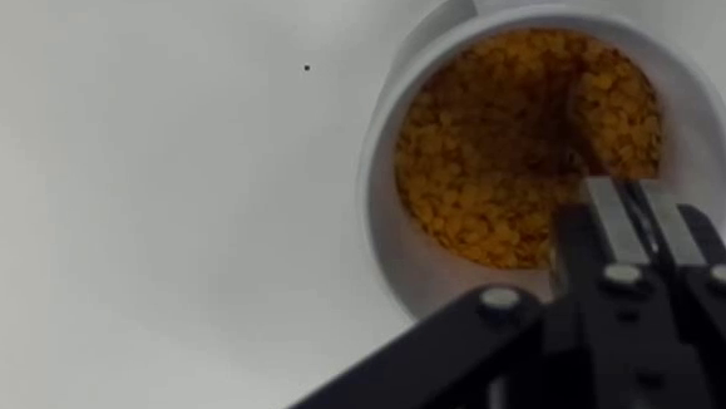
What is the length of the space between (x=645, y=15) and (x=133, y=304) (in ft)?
0.672

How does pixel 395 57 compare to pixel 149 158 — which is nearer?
pixel 395 57

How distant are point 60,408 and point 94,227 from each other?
7.2 centimetres

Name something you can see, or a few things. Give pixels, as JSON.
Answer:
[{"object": "thin metal utensil", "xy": [587, 149]}]

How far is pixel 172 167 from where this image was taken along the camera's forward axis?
0.303m

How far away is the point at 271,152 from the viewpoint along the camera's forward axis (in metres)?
0.299

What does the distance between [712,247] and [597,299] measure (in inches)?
1.34

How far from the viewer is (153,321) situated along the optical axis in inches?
12.67

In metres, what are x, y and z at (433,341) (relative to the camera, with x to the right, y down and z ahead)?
(0.009, 0.017, 0.111)

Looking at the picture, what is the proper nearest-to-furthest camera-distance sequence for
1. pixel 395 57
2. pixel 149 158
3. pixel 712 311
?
pixel 712 311, pixel 395 57, pixel 149 158

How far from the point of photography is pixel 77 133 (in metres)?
0.302

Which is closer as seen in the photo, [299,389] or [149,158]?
[149,158]

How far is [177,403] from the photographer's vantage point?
1.088 ft

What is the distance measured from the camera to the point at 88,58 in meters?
0.293

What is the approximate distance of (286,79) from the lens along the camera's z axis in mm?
290

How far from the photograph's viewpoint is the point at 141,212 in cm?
30.9

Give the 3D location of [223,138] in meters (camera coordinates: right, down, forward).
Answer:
(-0.047, -0.023, 0.298)
